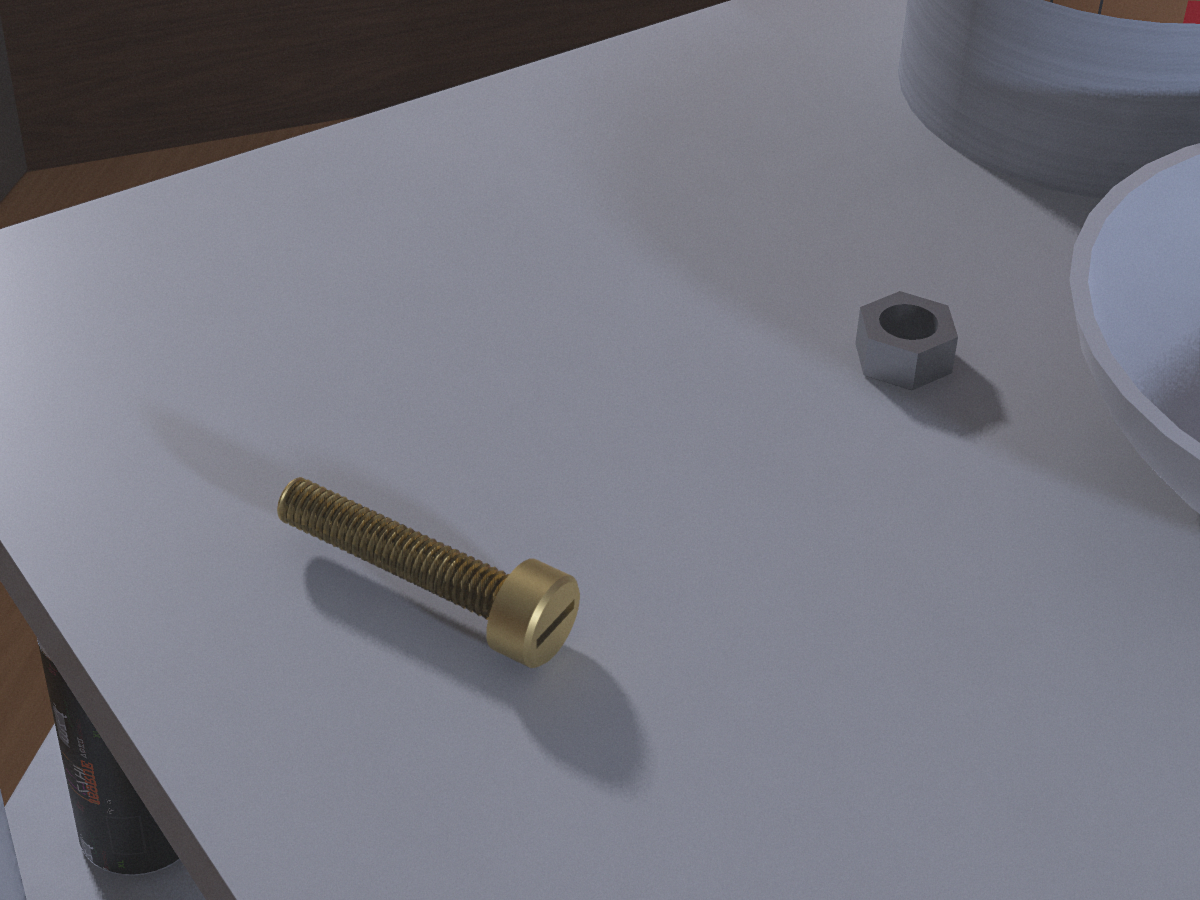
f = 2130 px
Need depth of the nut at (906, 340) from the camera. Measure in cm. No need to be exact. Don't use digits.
thirty-seven centimetres
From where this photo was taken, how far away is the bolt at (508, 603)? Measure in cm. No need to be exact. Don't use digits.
thirty-two centimetres
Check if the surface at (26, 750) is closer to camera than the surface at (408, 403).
no
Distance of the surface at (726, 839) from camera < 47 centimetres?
yes
